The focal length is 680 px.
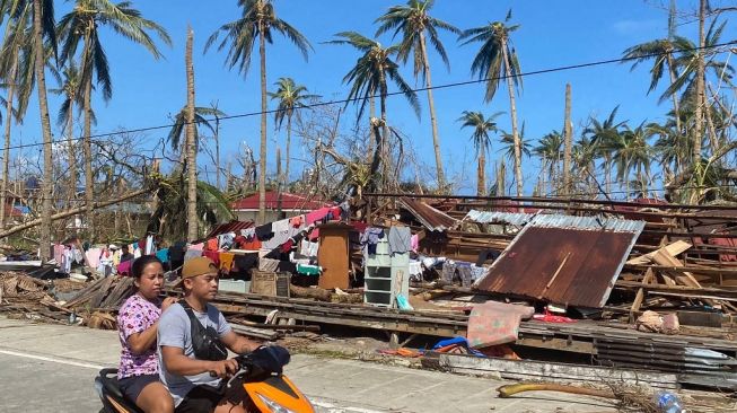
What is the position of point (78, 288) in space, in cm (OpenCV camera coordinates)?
(-776, 219, 1825)

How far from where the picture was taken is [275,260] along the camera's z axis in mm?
17672

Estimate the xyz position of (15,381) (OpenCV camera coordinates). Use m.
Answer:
(-4.47, 2.22, 8.64)

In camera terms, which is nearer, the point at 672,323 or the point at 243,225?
the point at 672,323

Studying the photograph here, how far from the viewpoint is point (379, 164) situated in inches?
925

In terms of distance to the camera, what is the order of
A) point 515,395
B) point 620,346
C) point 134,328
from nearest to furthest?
1. point 134,328
2. point 515,395
3. point 620,346

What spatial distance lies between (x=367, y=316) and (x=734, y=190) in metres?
15.1

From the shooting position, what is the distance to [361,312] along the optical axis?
1248 cm

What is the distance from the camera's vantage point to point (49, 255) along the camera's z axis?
2305 cm

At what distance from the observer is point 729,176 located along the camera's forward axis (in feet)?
67.5

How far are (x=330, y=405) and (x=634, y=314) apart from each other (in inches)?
269

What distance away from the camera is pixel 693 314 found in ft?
38.4

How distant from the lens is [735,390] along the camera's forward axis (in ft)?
27.9

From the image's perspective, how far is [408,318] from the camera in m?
11.8

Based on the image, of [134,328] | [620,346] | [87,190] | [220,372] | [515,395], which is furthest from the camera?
[87,190]

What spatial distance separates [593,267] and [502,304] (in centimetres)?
254

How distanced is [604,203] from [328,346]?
7.09m

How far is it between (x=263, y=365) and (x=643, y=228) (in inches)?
498

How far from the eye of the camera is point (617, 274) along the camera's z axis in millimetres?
12984

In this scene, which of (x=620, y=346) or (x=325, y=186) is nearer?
(x=620, y=346)

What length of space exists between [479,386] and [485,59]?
35.4 m

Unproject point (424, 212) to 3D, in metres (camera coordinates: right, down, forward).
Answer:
(1.47, 0.16, 17.75)

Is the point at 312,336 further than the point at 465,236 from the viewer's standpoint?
No
